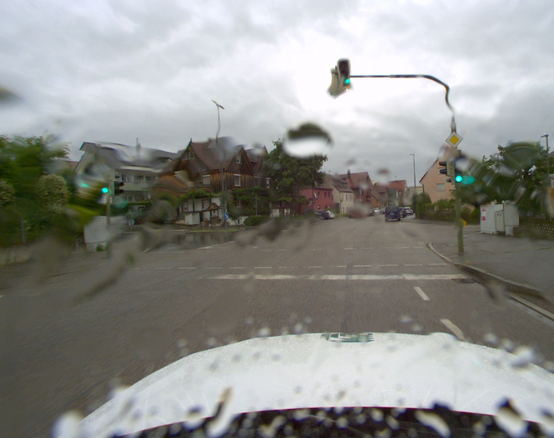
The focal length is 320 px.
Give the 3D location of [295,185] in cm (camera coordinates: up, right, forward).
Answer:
(411, 263, 3995)

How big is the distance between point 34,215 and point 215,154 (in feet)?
86.6

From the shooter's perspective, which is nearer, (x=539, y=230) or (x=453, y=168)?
(x=539, y=230)

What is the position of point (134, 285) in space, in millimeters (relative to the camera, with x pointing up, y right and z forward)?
(-1399, -2938, 7818)

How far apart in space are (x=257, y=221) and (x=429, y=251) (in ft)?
84.4

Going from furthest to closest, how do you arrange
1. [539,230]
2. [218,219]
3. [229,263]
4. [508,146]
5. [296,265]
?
[218,219] > [508,146] > [539,230] > [229,263] > [296,265]

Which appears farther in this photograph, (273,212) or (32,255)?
(273,212)

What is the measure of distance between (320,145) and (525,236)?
2905cm

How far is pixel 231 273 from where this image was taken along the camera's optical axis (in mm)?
8546

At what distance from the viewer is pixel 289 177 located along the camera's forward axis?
37954 mm

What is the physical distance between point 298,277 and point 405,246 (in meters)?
6.91

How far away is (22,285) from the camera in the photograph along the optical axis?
8.36 metres

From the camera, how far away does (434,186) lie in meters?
48.4

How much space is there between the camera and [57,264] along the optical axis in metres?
11.8

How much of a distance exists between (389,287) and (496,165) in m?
30.6

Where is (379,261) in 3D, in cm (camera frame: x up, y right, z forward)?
(-126, 310, 930)

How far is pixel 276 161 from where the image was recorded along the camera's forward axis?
3888 cm

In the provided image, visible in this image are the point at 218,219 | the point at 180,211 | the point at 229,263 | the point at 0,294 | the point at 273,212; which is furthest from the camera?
the point at 273,212

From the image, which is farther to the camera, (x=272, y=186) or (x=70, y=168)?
(x=272, y=186)

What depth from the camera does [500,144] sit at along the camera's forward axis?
2908 centimetres

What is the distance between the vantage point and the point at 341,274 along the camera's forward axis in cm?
780

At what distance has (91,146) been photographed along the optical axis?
4959cm

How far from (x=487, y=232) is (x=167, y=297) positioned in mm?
16243
